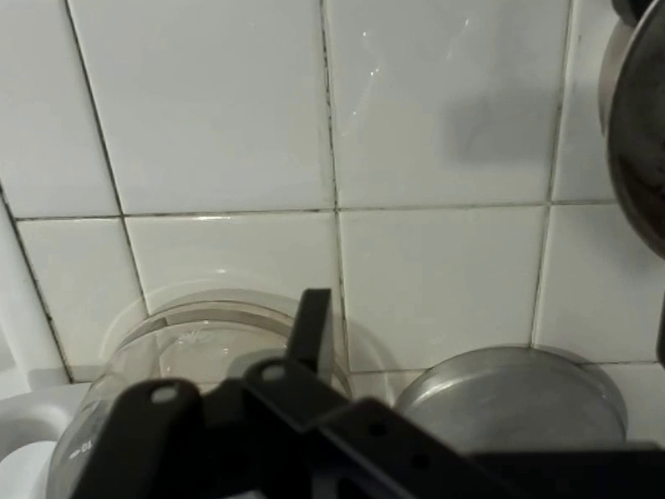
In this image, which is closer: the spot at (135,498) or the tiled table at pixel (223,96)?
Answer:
The nearer one is the spot at (135,498).
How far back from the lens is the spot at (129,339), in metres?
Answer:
0.344 m from the camera.
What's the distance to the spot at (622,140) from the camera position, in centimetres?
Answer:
Approximately 28.7 cm.
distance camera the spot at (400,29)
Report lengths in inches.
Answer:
About 10.8 in.
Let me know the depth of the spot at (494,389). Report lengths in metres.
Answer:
0.359 m, roughly.
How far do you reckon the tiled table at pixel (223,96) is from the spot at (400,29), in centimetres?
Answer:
My estimate is 8.9 cm.
